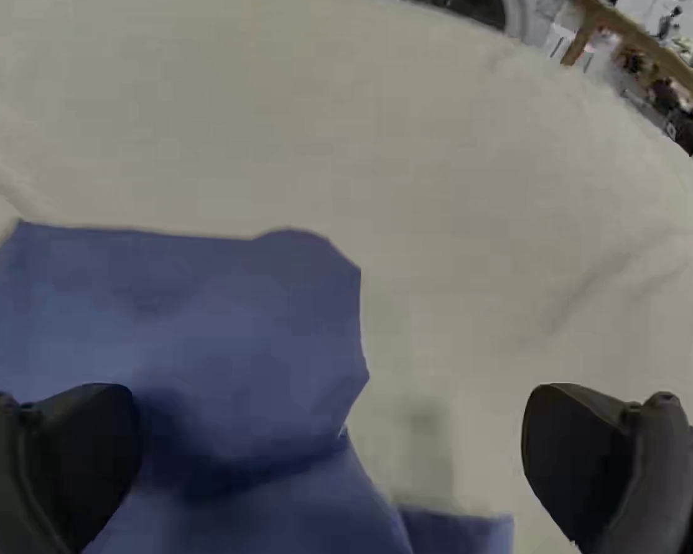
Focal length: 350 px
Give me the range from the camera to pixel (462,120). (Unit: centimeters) 27 cm or so.
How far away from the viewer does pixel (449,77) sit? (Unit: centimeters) Estimated at 32 cm.
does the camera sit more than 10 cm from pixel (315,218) Yep
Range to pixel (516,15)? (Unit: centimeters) Depth: 74 cm.
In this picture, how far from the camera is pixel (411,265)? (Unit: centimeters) The camera is 18 cm from pixel (411,265).
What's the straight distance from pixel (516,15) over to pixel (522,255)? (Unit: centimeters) roughly 98 cm
